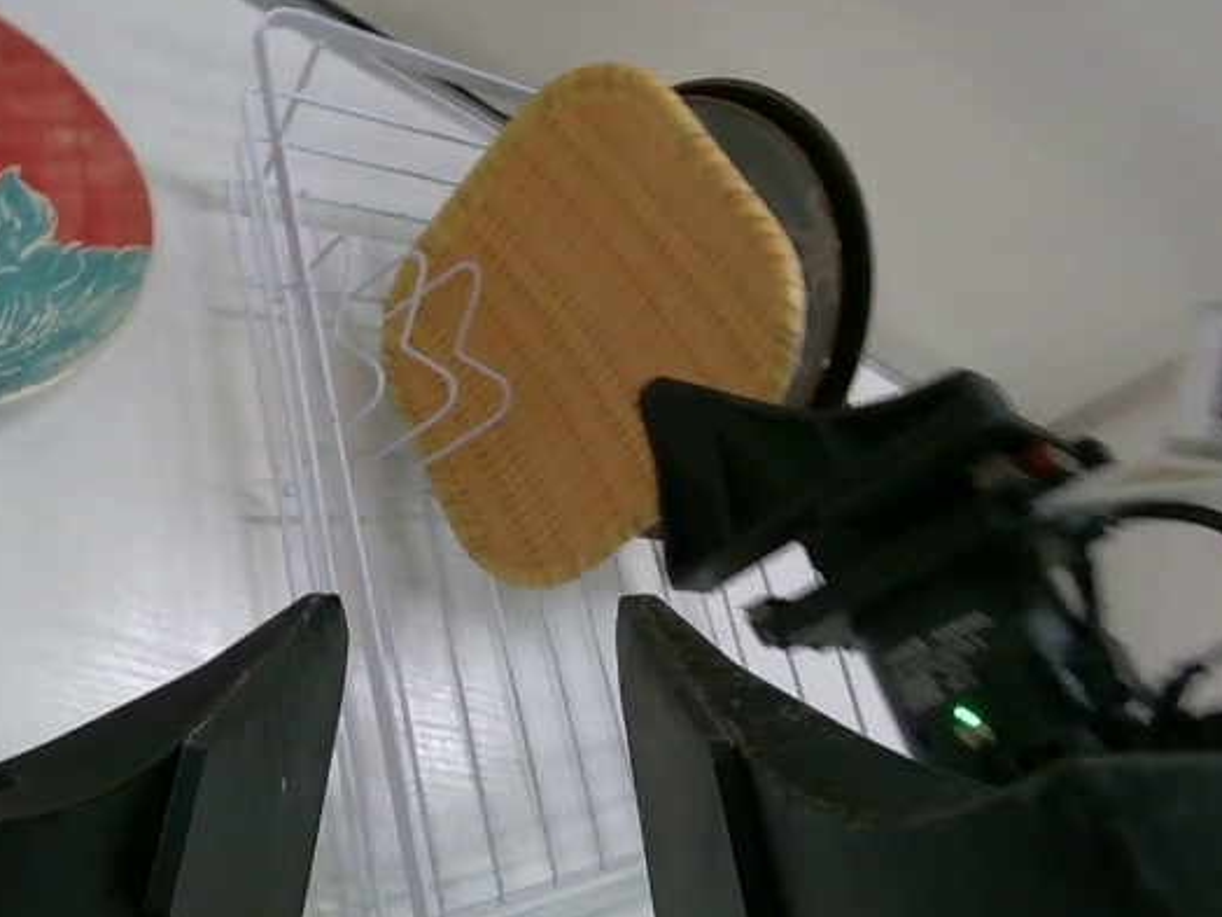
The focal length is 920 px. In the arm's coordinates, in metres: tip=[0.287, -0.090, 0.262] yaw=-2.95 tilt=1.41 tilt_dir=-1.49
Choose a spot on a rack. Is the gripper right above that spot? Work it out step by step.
Rack: at (483, 834)
Spot straight below the gripper: (113, 820)
Error right in the picture ~ 0.163 m
Error up in the picture ~ 0.009 m
Picture right, in the arm's axes = (cos(yaw), sin(yaw)) = (cos(-2.95), sin(-2.95)) = (-0.982, -0.190)
Picture up, in the arm's axes = (-sin(yaw), cos(yaw)) = (0.190, -0.982)
Move = error right * picture right + error up * picture up = 0.163 * (-0.982, -0.190) + 0.009 * (0.190, -0.982) = (-0.158, -0.040) m
Target = tip + move = (0.287, -0.090) + (-0.158, -0.040) = (0.129, -0.130) m
Distance to move = sqrt((-0.158)**2 + (-0.040)**2) = 0.163 m
Lined up (within 0.02 m)? 0.163 >= 0.02, so no
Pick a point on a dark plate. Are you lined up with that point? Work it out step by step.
Dark plate: at (777, 145)
Spot straight below the gripper: (113, 820)
Error right in the picture ~ 0.171 m
Error up in the picture ~ 0.263 m
Picture right, in the arm's axes = (cos(yaw), sin(yaw)) = (cos(-2.95), sin(-2.95)) = (-0.982, -0.190)
Picture up, in the arm's axes = (-sin(yaw), cos(yaw)) = (0.190, -0.982)
Move = error right * picture right + error up * picture up = 0.171 * (-0.982, -0.190) + 0.263 * (0.190, -0.982) = (-0.118, -0.291) m
Target = tip + move = (0.287, -0.090) + (-0.118, -0.291) = (0.169, -0.381) m
Distance to move = sqrt((-0.118)**2 + (-0.291)**2) = 0.314 m
Lined up (within 0.02 m)? 0.314 >= 0.02, so no
